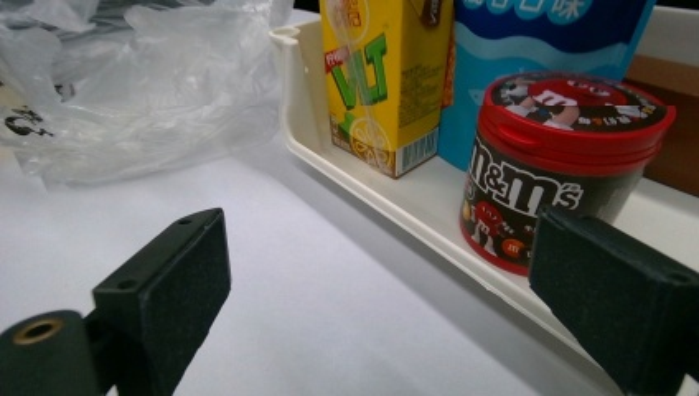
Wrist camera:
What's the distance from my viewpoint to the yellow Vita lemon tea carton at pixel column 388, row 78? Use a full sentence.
In this image, the depth of the yellow Vita lemon tea carton at pixel column 388, row 78 is roughly 19.0 cm.
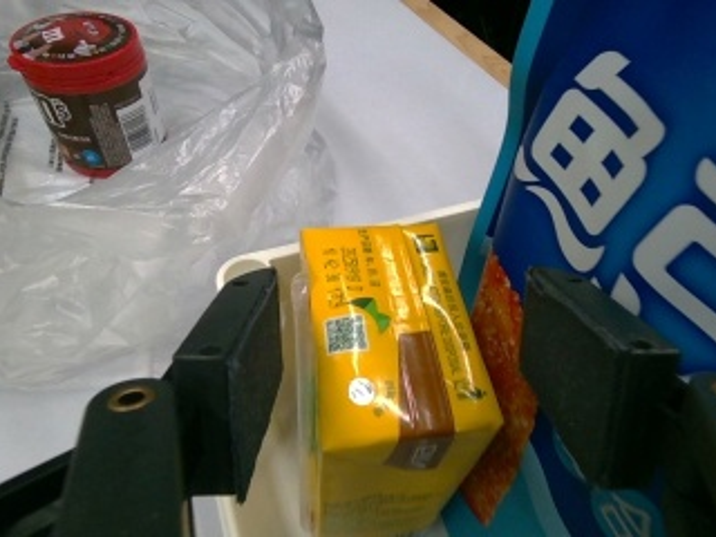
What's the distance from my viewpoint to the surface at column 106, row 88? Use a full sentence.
In this image, the depth of the surface at column 106, row 88 is roughly 26.4 cm.
